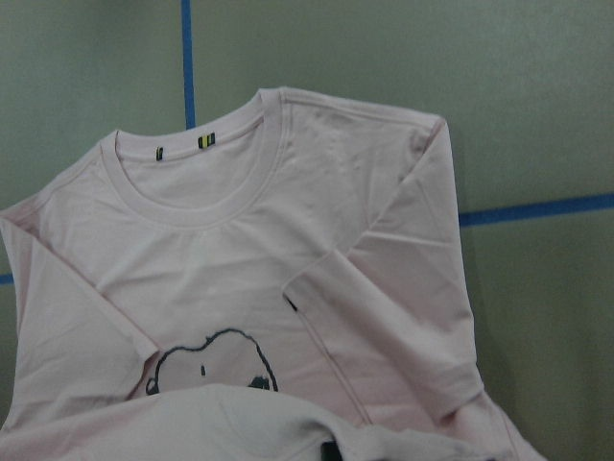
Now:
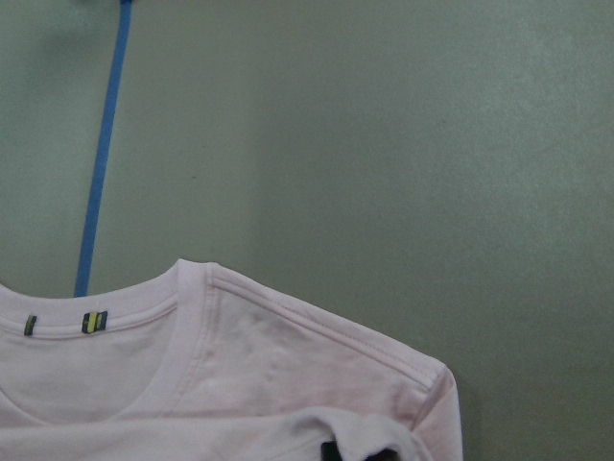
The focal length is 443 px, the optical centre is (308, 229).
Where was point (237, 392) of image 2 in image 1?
[311, 161]
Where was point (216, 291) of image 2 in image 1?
[288, 104]
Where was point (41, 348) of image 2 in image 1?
[170, 166]
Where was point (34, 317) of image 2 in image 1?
[161, 148]
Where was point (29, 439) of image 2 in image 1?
[176, 218]
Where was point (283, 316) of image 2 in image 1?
[335, 110]
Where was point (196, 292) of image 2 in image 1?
[273, 108]
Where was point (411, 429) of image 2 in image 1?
[421, 155]
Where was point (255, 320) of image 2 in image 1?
[317, 117]
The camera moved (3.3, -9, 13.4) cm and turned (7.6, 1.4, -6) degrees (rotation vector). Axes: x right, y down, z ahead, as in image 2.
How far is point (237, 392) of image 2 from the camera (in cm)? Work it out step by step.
Same point in image 1: (311, 161)
Lens distortion: small
With the camera's turn undone = (311, 161) rotated by (-7.6, -1.4, 6) degrees = (304, 220)
Shift in y = 220 - 392 = -172 px
Pixels from centre = 220 - 229 = -9 px
Depth = (focal length * move down - pixels from centre * move ahead) / shift = (443 * (-9) - (-9) * 13.4) / (-172) = (-3987 - (-120.6)) / (-172) = -3866.4 / (-172) = 22.5 cm
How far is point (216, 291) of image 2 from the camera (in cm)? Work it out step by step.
Same point in image 1: (288, 104)
Lens distortion: small
With the camera's turn undone = (288, 104) rotated by (-7.6, -1.4, 6) degrees = (288, 163)
Shift in y = 163 - 291 = -128 px
Pixels from centre = 163 - 229 = -66 px
Depth = (focal length * move down - pixels from centre * move ahead) / shift = (443 * (-9) - (-66) * 13.4) / (-128) = (-3987 - (-884.4)) / (-128) = -3102.6 / (-128) = 24.2 cm
